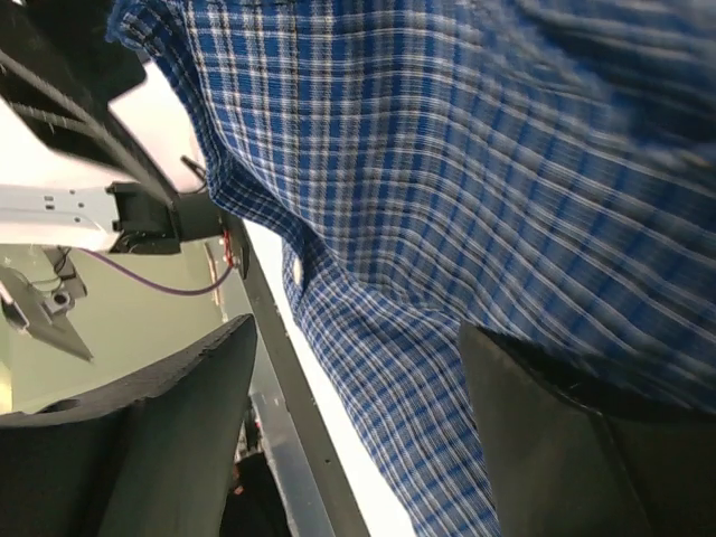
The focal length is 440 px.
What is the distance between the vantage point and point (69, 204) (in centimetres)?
48.0

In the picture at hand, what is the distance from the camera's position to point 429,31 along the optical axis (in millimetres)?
109

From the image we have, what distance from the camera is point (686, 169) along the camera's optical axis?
0.074 metres

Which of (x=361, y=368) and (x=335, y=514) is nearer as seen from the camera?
(x=361, y=368)

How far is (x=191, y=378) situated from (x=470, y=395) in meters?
0.086

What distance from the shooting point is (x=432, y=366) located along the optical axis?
6.38 inches

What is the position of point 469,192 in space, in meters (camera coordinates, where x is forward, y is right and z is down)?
(0.120, 0.030, -0.020)

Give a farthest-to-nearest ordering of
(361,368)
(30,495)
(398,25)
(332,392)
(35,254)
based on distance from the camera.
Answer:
(35,254), (332,392), (361,368), (398,25), (30,495)

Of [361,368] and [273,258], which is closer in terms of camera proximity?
[361,368]

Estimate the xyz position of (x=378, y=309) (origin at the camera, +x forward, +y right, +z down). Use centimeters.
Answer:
(17.7, 0.8, 1.7)

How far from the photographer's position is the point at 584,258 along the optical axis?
9.2 centimetres

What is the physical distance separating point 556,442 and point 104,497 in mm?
76

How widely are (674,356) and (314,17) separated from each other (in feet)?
0.362

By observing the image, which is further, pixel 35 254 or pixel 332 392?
pixel 35 254

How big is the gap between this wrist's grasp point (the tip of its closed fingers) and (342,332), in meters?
0.042

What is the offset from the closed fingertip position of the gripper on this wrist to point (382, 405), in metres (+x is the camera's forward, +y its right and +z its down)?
(0.024, 0.010, 0.038)

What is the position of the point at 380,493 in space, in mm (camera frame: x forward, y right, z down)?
(306, 15, 159)

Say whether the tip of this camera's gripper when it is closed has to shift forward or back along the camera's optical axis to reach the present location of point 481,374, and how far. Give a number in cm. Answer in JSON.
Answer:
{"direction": "back", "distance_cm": 2.2}

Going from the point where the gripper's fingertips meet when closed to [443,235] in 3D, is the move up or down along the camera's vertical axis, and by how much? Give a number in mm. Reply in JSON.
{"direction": "up", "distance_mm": 27}

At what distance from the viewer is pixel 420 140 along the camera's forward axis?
0.413 feet

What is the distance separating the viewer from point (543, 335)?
105 millimetres

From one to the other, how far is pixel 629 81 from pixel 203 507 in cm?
12.4

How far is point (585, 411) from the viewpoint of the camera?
0.227ft

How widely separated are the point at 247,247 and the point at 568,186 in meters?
0.487

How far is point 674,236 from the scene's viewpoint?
0.077 metres

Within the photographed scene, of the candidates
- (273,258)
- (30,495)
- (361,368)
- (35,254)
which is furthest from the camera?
(35,254)

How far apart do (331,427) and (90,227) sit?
1.137ft
